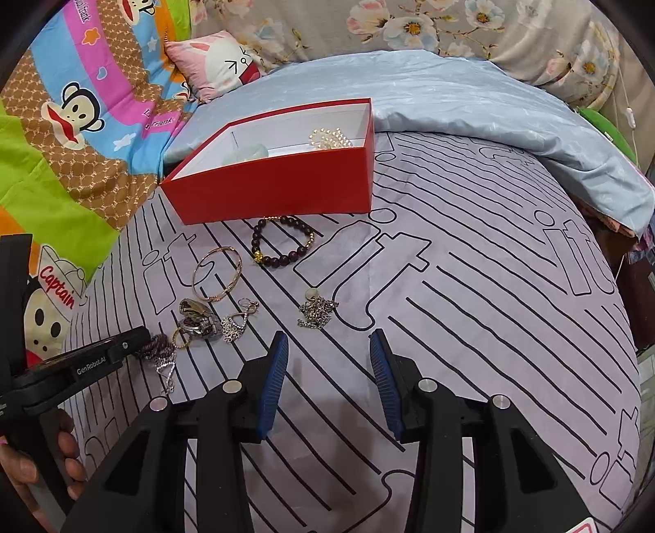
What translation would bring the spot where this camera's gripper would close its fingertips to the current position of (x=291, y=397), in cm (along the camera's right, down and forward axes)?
(-2.4, 3.9, 1.5)

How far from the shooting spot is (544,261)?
0.158 meters

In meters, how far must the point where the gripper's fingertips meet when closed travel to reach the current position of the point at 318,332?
0.040

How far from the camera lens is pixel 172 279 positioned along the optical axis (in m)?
0.223

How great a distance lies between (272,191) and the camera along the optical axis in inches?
8.73

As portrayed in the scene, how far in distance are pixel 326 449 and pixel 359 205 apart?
19.3 centimetres

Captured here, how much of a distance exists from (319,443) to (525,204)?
28.4 centimetres

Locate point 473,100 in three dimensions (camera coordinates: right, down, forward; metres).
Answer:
(0.282, -0.340, 0.345)

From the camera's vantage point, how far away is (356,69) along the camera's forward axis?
626mm

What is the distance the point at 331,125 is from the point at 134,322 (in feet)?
1.164

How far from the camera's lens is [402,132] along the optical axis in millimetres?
327

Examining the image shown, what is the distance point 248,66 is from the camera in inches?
29.65

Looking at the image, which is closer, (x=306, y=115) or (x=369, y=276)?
(x=369, y=276)

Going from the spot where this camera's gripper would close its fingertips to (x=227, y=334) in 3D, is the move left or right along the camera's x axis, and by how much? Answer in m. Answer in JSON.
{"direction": "left", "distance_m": 0.077}

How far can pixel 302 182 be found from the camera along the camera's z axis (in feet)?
0.687

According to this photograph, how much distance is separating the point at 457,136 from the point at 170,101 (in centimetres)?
80.6

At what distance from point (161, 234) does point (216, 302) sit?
167mm

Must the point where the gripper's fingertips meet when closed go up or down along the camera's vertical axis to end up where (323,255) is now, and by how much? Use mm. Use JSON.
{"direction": "up", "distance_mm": 53}

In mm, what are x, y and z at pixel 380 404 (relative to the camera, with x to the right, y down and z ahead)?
(30, 75, 133)

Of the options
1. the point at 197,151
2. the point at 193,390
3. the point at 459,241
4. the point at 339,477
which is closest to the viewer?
the point at 339,477

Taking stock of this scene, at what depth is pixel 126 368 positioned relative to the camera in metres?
0.171

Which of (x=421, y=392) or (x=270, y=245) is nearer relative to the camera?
(x=421, y=392)

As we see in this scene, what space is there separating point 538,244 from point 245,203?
11.21 inches

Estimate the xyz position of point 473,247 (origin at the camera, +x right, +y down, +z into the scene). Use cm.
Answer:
(11.9, -2.4, 18.4)

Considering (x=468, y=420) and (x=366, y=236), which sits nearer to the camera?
(x=468, y=420)

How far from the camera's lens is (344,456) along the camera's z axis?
0.384ft

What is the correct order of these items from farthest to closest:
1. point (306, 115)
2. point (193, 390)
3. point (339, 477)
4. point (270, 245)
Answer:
point (306, 115), point (270, 245), point (193, 390), point (339, 477)
